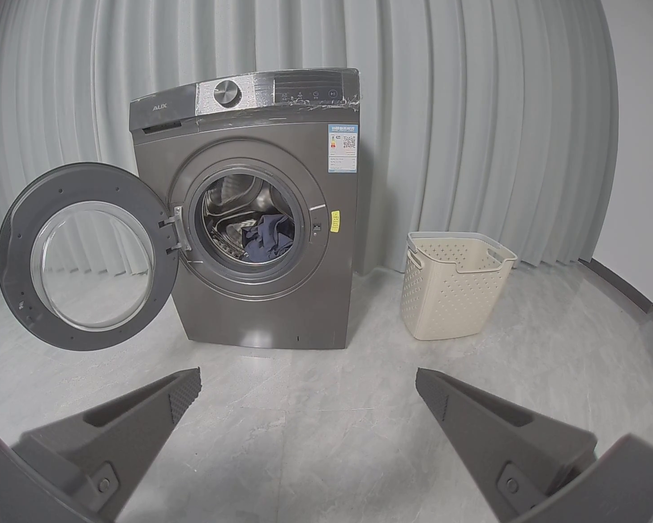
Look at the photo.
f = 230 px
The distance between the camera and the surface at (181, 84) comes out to 31 inches.
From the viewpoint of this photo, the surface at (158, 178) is 20 inches away.
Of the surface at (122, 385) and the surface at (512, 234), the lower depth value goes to the surface at (122, 385).
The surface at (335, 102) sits 17 inches from the camera.
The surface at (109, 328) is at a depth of 17 inches.
